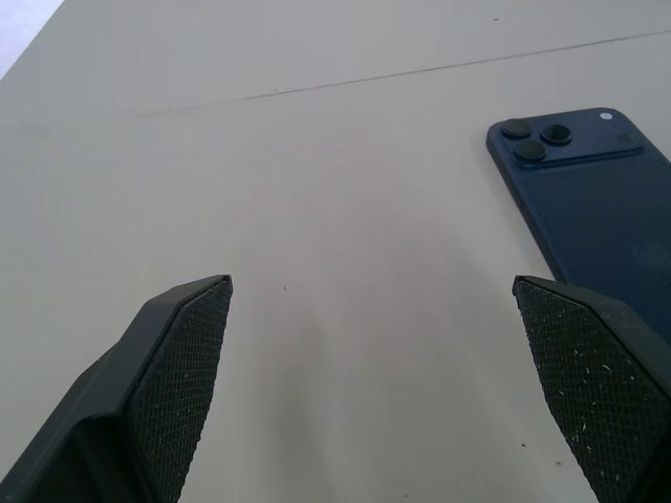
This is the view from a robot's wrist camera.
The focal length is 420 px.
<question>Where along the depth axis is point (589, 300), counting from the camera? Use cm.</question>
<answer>7.6 centimeters</answer>
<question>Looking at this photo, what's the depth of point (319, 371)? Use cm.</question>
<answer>13.8 centimeters</answer>
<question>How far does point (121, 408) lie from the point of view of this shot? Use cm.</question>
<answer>5.5 centimeters</answer>
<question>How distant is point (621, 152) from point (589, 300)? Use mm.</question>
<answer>147 millimeters</answer>
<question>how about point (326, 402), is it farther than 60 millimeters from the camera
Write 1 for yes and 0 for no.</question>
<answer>1</answer>
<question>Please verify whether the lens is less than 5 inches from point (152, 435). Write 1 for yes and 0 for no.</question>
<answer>1</answer>
